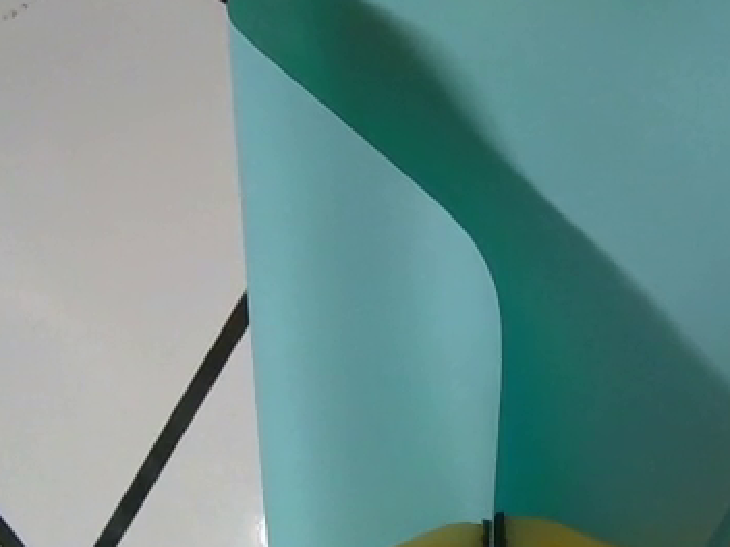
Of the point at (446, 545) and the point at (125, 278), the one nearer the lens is the point at (446, 545).
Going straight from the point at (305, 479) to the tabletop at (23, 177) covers 3 inches.
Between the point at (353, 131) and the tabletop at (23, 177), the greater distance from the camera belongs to the tabletop at (23, 177).
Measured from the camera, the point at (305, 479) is 5 inches away.
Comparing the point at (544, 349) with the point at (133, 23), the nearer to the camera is the point at (544, 349).
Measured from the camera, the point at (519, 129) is 4 inches away.
